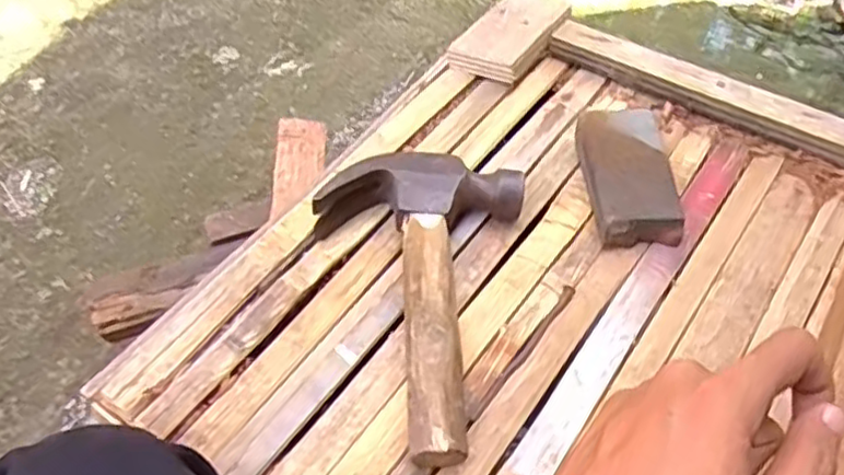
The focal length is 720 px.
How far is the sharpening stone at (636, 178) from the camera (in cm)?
46.5
